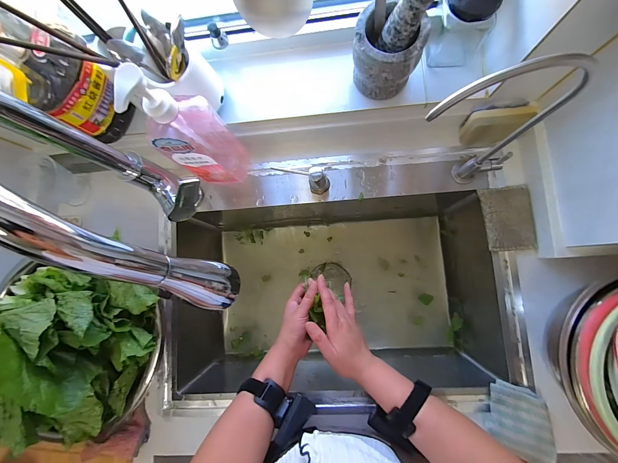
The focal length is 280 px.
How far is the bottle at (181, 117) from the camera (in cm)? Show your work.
Endpoints: (113, 78), (248, 168)
Physical size: about 25.7 cm
Apparent size = sqrt((248 - 113)^2 + (168 - 78)^2) = 162 px
Distance from the camera = focal length * physical size / apparent size = 280 * 25.7 / 162 = 44.4 cm
